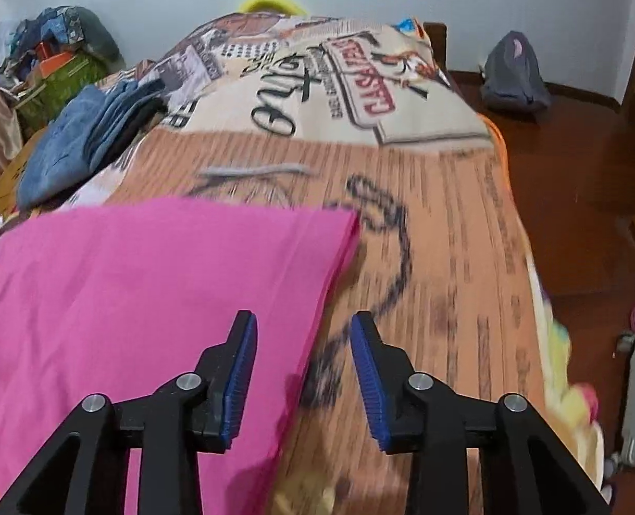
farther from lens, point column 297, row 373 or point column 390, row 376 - Point column 297, row 373
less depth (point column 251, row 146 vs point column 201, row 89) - Point column 251, row 146
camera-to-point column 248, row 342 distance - 10 centimeters
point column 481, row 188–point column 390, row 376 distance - 27 centimeters
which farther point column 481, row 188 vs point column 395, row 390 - Point column 481, row 188
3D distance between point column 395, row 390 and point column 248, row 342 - 5 centimeters
